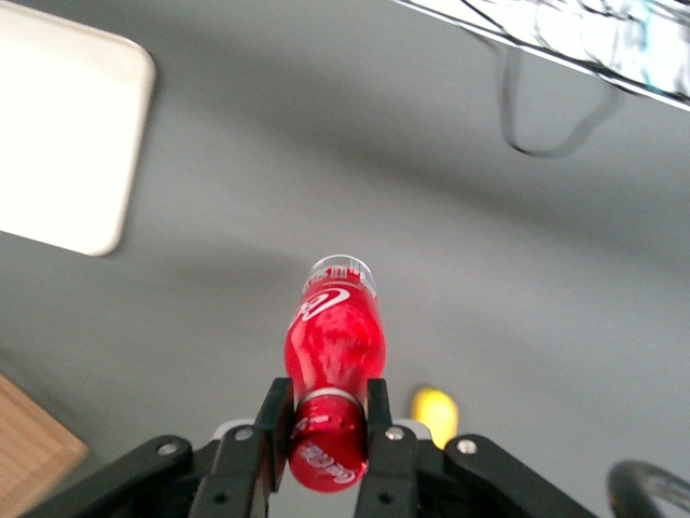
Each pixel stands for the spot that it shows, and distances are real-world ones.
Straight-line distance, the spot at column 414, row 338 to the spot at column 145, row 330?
14.0 inches
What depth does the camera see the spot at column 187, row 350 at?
21.6 inches
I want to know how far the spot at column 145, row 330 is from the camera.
21.5 inches
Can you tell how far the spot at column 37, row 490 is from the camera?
19.0 inches
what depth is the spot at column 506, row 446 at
22.5 inches
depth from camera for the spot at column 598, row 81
20.3 inches
